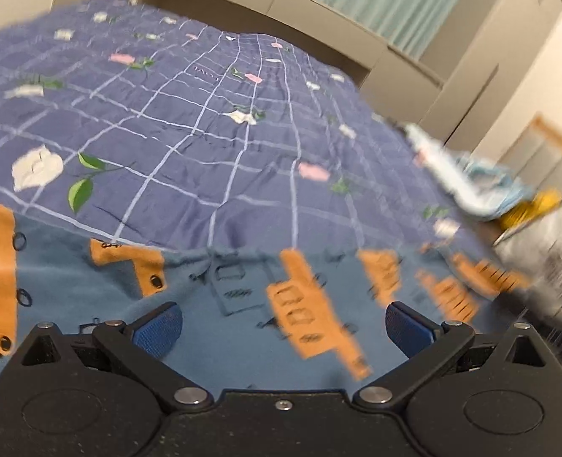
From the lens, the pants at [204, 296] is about 7.0 in away.
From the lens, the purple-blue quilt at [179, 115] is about 13.9 in away.
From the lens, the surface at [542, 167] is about 47.1 in away.
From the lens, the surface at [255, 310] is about 7.3 in away.
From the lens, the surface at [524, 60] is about 58.0 in away.
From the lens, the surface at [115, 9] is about 26.6 in away.
